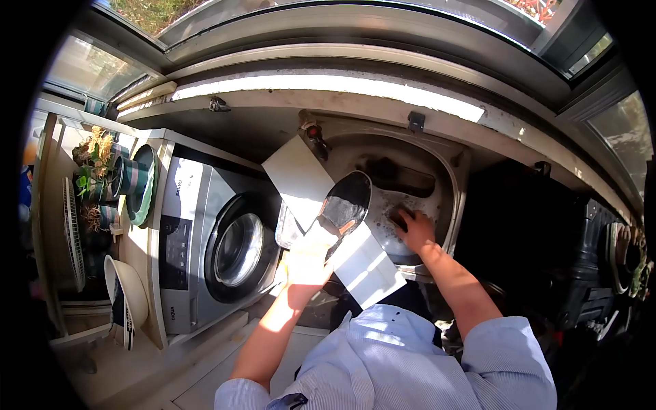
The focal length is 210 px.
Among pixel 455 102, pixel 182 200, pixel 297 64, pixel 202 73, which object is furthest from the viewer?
pixel 182 200

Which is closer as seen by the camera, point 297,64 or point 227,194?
point 297,64

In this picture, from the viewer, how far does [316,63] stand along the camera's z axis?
23.9 centimetres

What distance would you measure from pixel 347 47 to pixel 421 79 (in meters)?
0.11

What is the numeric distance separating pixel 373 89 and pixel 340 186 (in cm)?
28.4

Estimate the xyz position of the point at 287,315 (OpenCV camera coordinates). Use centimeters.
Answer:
(-9.7, 19.4, 34.1)

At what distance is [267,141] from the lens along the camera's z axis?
2.578ft

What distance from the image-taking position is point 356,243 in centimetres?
52.4

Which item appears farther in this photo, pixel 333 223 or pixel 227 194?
pixel 227 194

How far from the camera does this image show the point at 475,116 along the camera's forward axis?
20.7 cm

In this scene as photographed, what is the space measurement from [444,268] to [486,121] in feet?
1.05

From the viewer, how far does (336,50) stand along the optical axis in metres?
0.22

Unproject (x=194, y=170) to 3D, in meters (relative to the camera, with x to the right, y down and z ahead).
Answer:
(-0.403, -0.108, 0.470)

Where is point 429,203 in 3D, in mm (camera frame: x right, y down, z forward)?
(273, -19, 604)

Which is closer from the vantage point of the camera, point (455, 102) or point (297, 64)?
point (455, 102)

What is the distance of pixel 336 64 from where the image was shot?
234 mm

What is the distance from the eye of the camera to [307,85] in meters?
0.24

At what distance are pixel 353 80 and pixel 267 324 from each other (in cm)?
41.6

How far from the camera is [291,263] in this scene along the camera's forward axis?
41.7 cm

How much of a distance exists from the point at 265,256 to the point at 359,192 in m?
0.65

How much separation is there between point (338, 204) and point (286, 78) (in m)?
0.30

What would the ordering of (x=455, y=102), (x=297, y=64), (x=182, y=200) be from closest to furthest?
(x=455, y=102), (x=297, y=64), (x=182, y=200)

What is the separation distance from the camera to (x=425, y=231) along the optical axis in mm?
527
